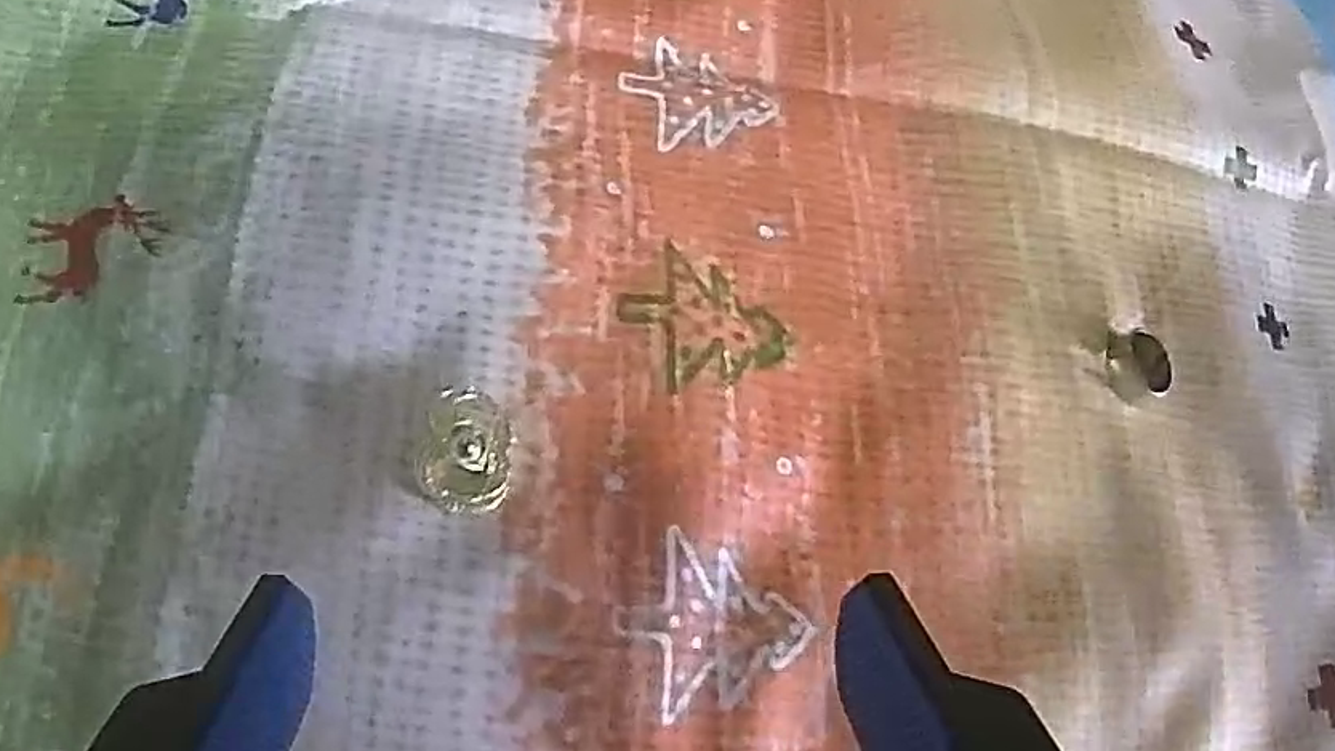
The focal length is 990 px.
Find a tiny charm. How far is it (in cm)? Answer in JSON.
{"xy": [461, 476], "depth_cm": 19.4}
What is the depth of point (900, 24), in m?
0.274
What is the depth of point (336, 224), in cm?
21.4
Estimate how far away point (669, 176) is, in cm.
23.8
